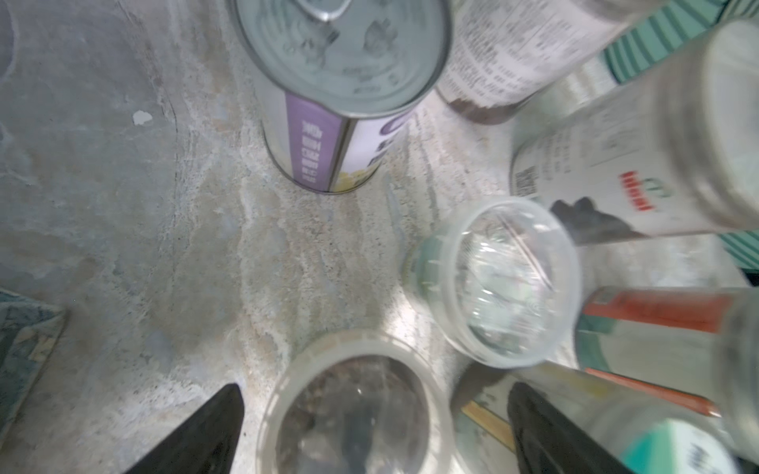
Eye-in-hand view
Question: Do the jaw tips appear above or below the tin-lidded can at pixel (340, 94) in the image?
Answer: Below.

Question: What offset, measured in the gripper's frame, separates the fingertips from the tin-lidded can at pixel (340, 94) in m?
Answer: 0.010 metres left / 0.089 metres up / 0.029 metres forward.

